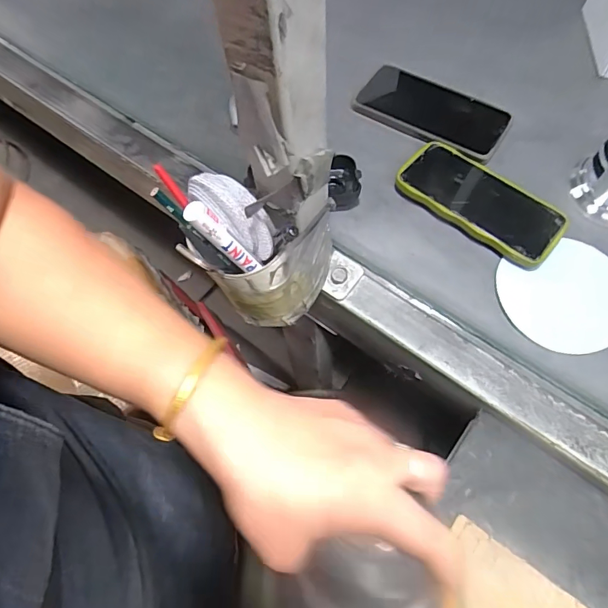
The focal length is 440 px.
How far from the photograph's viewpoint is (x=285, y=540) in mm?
204

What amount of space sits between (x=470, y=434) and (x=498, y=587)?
11.0 cm

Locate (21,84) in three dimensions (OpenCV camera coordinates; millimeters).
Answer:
(-359, -279, 569)

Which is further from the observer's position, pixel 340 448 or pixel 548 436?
pixel 548 436

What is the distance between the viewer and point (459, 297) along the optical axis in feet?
1.346

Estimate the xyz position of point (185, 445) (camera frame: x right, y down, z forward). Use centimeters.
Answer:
(-5.7, 6.8, 21.1)

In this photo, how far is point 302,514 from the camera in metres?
0.205

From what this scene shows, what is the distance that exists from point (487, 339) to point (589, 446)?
0.112 metres

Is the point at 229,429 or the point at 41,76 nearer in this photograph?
the point at 229,429

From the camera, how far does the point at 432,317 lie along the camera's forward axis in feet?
1.301

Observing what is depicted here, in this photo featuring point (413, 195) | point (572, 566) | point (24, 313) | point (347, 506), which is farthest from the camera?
point (413, 195)

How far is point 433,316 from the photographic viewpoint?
0.397m

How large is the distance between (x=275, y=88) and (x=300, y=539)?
0.743 feet

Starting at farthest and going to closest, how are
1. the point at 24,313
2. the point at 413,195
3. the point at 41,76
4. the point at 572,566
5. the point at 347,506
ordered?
1. the point at 41,76
2. the point at 413,195
3. the point at 572,566
4. the point at 24,313
5. the point at 347,506

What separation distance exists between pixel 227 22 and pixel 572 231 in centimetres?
36.8

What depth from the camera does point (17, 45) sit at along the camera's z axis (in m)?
0.620

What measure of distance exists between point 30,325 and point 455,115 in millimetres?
473

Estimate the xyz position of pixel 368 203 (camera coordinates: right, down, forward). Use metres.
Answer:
(0.068, -0.105, 0.462)

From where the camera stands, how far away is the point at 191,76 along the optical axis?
1.819 feet

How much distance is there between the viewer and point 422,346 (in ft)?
1.262

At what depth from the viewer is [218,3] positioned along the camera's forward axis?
0.211 metres

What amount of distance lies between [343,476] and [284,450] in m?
0.030

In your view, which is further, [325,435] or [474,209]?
[474,209]
